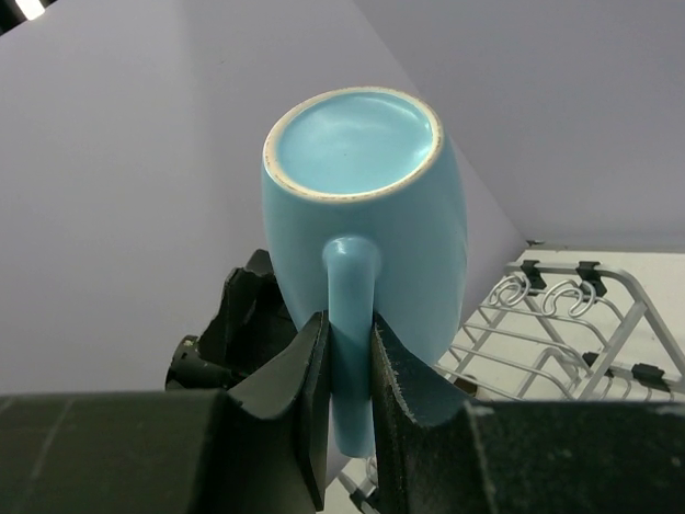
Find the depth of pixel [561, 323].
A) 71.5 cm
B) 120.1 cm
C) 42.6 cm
A)
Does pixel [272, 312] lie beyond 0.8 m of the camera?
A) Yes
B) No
B)
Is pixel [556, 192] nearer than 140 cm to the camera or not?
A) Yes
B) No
A)
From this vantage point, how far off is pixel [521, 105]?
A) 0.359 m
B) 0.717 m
B)
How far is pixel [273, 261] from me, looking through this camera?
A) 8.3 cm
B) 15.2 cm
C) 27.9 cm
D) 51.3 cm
B)
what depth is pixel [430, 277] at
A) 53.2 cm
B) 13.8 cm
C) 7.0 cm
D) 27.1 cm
B)
